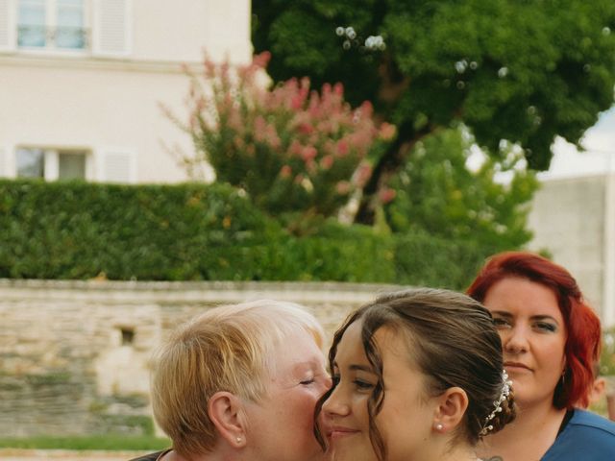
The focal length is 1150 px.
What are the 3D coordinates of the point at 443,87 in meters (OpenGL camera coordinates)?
(2.63, 2.76, -22.19)

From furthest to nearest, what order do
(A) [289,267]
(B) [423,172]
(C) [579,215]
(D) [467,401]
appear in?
(C) [579,215]
(B) [423,172]
(A) [289,267]
(D) [467,401]

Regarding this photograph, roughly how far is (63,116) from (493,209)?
53.5ft

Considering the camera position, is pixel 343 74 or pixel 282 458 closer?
pixel 282 458

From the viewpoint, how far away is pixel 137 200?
1474cm

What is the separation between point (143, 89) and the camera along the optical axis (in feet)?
58.7

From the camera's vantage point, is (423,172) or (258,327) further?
(423,172)

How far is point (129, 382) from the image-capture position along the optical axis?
1450 centimetres

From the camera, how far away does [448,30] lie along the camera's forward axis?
20.8 metres

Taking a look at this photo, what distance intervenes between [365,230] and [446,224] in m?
14.0

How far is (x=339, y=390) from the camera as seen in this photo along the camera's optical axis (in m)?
2.56

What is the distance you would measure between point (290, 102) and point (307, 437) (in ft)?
40.8

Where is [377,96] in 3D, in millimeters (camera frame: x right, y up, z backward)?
(1400, 2694, -23094)

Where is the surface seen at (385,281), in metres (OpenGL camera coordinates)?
(1.20, -0.79, -17.67)

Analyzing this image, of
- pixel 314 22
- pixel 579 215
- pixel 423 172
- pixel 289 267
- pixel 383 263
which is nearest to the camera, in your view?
pixel 289 267

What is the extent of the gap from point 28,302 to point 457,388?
1255cm

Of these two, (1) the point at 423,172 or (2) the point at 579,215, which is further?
(2) the point at 579,215

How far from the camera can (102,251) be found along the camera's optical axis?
48.0 feet

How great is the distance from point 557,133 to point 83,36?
980cm

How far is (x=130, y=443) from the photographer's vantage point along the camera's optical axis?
1191cm

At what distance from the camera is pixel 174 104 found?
701 inches

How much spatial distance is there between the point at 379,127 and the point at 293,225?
7.89 m

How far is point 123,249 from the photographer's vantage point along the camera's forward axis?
14742 millimetres
